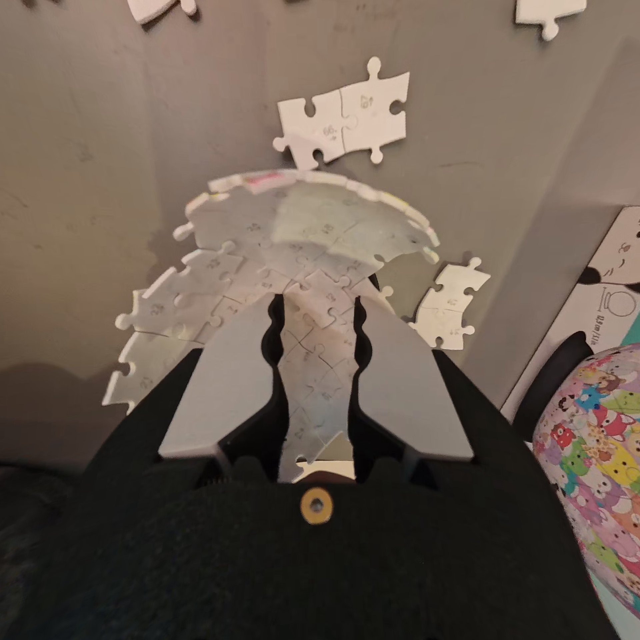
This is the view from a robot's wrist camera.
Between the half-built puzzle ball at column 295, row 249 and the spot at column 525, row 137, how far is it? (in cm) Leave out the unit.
12.8
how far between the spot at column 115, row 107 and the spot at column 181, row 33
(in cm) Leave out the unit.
4.1
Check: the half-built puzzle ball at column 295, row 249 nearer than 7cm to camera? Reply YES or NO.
NO
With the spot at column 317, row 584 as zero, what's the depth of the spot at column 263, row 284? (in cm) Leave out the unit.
9.4
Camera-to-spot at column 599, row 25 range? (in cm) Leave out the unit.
11.8
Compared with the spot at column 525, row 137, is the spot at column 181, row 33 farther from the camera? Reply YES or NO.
NO
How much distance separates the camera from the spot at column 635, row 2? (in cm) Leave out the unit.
11.5
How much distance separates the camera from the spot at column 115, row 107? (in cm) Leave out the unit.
11.6
